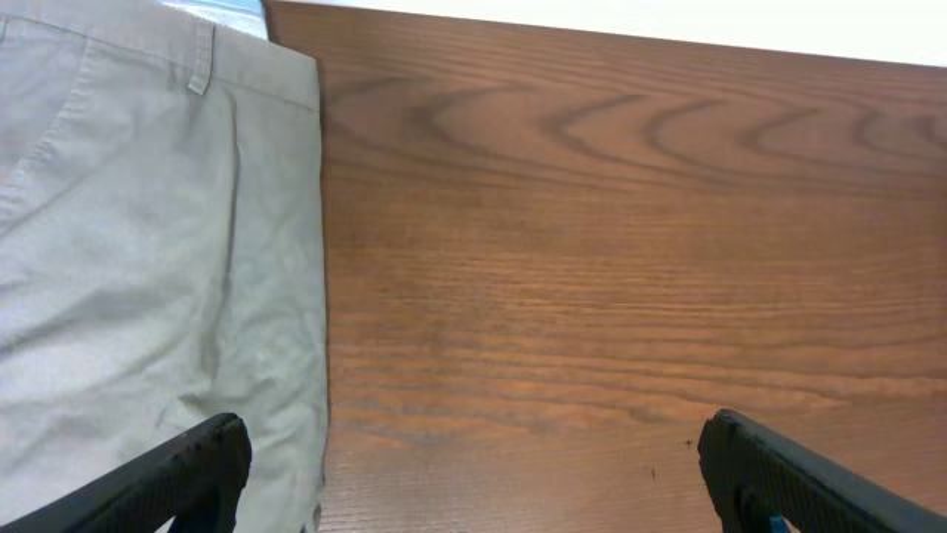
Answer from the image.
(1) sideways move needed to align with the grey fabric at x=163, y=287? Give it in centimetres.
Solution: 18.8 cm left
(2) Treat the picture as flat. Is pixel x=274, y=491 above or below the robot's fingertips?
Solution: below
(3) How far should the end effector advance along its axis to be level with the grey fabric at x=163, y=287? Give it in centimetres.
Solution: 17.9 cm
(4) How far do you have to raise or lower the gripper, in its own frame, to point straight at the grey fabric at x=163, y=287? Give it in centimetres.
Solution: 6.4 cm down
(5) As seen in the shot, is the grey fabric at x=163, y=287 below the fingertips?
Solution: no
